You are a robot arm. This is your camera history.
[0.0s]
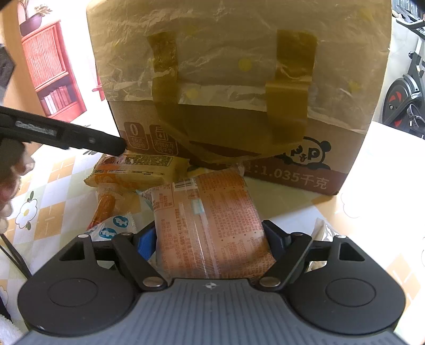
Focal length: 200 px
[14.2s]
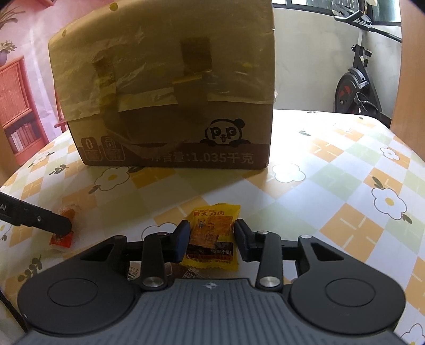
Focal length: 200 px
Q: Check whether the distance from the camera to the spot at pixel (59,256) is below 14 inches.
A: Yes
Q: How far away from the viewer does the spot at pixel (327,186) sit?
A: ~7.6 inches
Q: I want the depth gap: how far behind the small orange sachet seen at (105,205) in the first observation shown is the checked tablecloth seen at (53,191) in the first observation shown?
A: ~1.5 inches
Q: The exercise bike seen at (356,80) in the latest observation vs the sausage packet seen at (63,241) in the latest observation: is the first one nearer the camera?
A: No
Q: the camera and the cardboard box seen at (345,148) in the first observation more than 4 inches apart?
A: Yes
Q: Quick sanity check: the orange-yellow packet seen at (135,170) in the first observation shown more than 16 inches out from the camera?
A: No
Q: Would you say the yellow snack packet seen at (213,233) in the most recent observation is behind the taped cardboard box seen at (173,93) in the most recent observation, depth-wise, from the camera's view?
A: No
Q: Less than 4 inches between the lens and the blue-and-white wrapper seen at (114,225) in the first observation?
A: No
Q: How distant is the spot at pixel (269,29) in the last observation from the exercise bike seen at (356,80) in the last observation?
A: ~46.5 inches
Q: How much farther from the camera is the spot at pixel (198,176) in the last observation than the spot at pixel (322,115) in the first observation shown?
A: 3.9 inches
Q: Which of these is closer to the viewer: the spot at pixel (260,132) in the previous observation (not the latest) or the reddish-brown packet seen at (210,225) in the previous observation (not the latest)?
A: The reddish-brown packet seen at (210,225) in the previous observation (not the latest)
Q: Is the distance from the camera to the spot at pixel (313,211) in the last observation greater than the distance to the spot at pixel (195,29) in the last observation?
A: Yes
